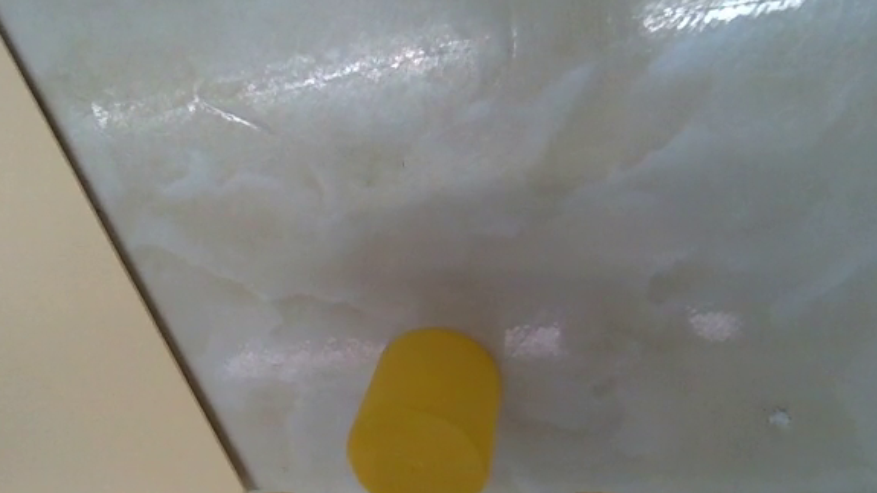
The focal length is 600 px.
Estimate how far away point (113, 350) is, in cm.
13.1
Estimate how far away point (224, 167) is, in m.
0.110
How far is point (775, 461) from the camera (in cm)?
11.8
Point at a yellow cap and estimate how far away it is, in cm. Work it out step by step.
Pixel: (423, 420)
Edge pixels: (361, 406), (494, 434)
Size in the image = √((494 − 361)² + (434 − 406)²) = 136 px
Real size ≈ 2.3 cm
Depth = focal length × real size ÷ size in the image = 600 × 2.3 ÷ 136 = 10.1 cm
